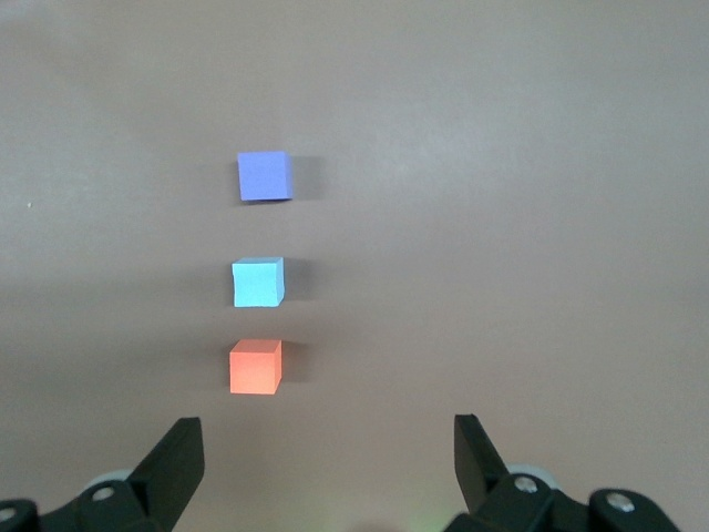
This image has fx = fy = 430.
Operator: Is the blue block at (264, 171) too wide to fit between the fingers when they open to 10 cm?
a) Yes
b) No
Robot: b
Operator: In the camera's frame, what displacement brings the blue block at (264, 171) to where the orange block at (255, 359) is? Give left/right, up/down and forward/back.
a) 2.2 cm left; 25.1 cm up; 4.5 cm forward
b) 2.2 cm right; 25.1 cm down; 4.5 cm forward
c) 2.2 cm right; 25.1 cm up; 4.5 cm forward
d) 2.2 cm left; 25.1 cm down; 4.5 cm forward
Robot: d
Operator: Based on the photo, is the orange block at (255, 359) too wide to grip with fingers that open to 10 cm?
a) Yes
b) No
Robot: b
